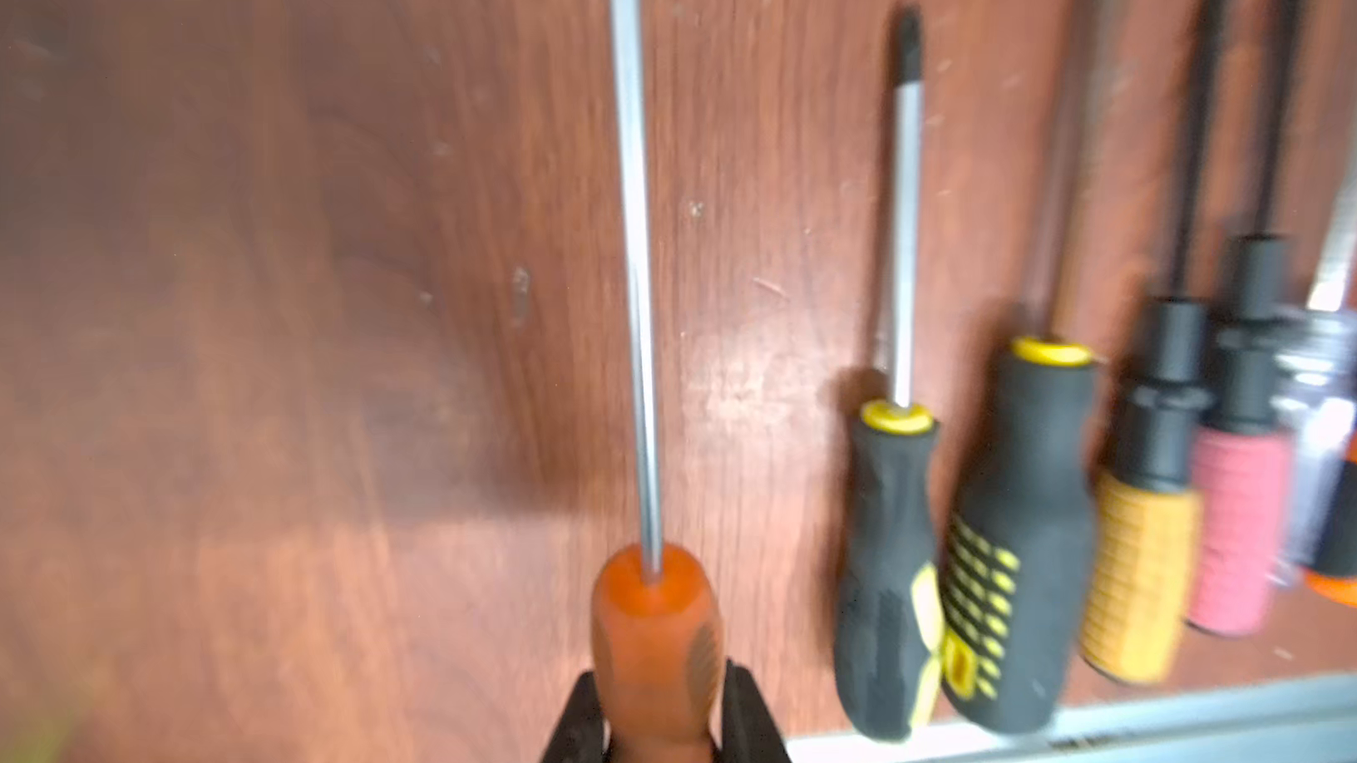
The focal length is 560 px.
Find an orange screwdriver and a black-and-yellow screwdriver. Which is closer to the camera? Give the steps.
Orange screwdriver: at (654, 755), depth ≈ 7.6 cm
Black-and-yellow screwdriver: at (887, 623), depth ≈ 12.9 cm
Depths: 7.6 < 12.9
Answer: orange screwdriver
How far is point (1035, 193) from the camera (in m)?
0.121
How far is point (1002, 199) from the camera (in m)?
0.121
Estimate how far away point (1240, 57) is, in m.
0.117
